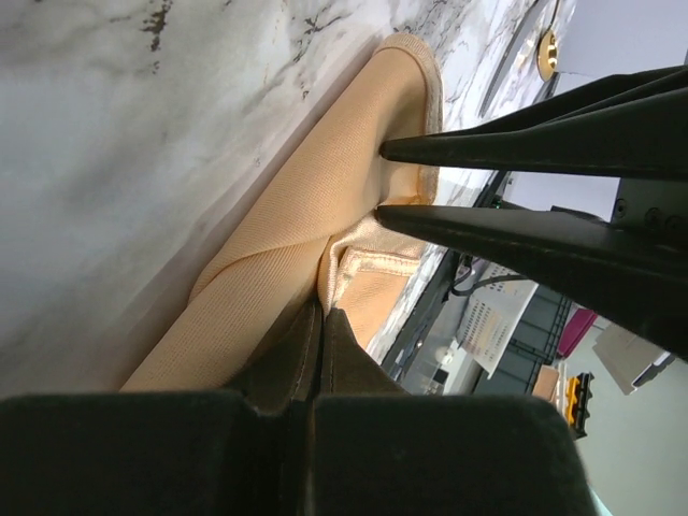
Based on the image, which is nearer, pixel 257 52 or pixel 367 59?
pixel 257 52

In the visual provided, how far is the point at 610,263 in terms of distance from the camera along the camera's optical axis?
0.09 metres

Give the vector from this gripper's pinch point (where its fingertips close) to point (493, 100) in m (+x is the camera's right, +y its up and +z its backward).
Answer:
(0.117, 0.141, -0.166)

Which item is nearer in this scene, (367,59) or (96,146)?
(96,146)

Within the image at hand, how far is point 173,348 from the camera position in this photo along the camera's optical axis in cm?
8.5

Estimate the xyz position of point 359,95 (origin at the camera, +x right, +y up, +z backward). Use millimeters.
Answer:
(3, 44, -110)

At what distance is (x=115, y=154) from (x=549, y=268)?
9.4 centimetres

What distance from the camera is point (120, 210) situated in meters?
0.07

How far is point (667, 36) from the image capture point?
0.54 m

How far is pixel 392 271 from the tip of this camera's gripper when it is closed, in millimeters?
32

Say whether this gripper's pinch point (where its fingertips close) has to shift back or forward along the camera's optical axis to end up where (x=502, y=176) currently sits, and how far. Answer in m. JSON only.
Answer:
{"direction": "forward", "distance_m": 0.376}

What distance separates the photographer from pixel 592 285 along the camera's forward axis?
95 millimetres

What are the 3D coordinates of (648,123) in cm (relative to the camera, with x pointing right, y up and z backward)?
(5.9, 2.8, -8.2)

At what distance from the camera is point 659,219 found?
0.12 metres

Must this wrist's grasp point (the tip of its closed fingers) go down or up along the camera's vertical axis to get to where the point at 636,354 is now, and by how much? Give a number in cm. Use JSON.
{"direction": "down", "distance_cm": 15.8}

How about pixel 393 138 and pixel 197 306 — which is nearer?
pixel 197 306

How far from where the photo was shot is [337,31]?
0.10 m

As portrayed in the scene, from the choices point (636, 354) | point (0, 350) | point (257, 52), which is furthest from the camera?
point (636, 354)

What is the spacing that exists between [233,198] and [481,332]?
867 mm

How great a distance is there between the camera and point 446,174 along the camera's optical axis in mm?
273

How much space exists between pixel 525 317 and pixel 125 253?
2.81 metres

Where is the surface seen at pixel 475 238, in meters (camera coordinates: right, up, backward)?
(0.034, 0.007, -0.111)

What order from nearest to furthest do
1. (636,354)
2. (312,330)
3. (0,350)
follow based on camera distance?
(0,350), (312,330), (636,354)

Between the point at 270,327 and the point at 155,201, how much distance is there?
41 millimetres

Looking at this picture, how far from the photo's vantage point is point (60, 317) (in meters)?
0.07

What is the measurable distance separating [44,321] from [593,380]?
3.22 metres

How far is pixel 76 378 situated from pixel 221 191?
0.147ft
